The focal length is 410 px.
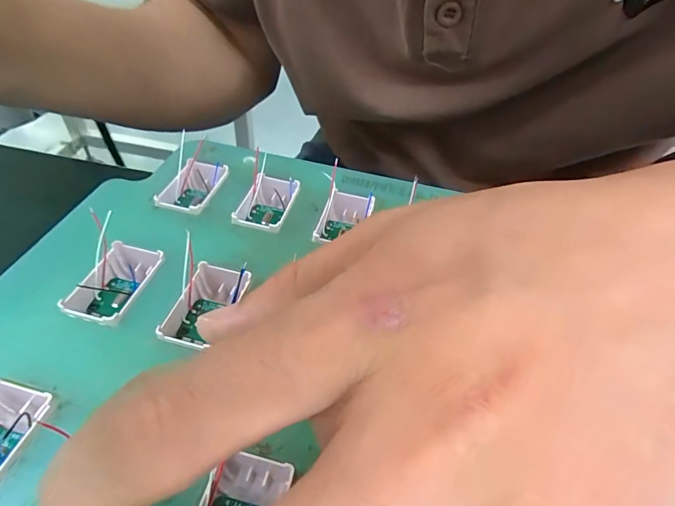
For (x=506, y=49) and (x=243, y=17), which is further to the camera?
(x=243, y=17)

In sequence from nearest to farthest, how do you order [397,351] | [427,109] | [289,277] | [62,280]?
1. [397,351]
2. [289,277]
3. [62,280]
4. [427,109]

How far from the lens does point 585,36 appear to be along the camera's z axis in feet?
0.698

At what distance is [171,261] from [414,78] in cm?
19.7

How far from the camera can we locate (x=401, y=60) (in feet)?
0.840

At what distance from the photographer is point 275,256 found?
147mm

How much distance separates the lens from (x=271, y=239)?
152mm

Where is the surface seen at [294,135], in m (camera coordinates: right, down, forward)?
(-0.057, -0.150, 0.543)

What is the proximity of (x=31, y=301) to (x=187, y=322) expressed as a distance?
0.047m

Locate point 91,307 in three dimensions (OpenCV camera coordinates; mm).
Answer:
(-81, 18, 130)

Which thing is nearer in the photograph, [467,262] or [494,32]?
[467,262]

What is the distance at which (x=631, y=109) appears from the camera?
0.238 m

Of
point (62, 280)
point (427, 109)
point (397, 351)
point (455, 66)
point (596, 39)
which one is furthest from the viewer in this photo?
point (427, 109)

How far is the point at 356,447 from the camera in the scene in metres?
0.059

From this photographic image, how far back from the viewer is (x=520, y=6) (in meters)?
0.207

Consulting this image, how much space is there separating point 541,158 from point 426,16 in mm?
146

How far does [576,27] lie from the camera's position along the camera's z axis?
209 millimetres

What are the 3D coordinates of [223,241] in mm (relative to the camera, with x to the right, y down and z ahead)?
(-42, -3, 148)

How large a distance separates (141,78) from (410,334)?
244 millimetres

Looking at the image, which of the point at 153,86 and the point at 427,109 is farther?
the point at 427,109

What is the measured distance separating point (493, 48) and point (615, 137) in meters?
0.100

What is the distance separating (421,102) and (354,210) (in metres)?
0.137

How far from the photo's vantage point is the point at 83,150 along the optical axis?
131.6 cm
